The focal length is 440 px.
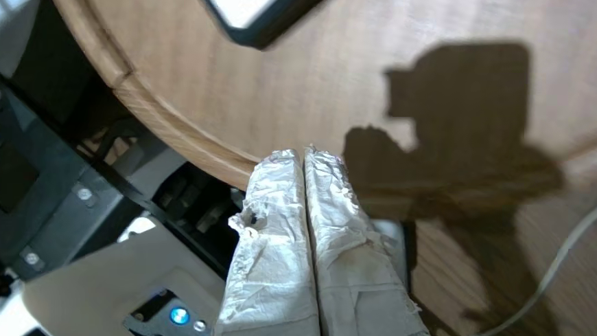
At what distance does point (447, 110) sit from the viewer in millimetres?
222

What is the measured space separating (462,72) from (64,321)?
0.24 metres

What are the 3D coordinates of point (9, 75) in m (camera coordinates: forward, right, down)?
(0.612, -0.421, -0.134)

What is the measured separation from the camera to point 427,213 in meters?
0.23

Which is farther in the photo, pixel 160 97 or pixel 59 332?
pixel 160 97

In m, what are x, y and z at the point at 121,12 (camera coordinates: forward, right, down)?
(0.262, -0.108, -0.094)

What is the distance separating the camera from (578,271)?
752mm

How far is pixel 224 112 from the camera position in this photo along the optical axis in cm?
25.8

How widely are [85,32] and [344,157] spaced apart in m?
0.18

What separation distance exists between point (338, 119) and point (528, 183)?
0.10 metres

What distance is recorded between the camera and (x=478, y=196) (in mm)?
223

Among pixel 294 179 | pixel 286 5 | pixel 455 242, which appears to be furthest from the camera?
pixel 455 242

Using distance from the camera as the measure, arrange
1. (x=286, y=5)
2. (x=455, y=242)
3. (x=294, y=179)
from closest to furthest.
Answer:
(x=294, y=179)
(x=286, y=5)
(x=455, y=242)

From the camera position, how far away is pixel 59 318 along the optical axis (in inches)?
8.59

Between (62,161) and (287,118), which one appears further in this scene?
(62,161)

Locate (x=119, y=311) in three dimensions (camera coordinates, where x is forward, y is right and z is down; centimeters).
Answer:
(26.5, -11.4, 9.1)

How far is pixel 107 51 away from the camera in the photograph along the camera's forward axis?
10.50 inches

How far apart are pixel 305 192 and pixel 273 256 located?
2.5 cm

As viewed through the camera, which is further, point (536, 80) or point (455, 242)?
point (455, 242)

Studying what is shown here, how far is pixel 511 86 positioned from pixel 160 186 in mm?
574

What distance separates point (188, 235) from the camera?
1.534 ft

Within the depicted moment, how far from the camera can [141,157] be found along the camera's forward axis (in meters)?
0.69

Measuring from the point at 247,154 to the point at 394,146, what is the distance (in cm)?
8.4
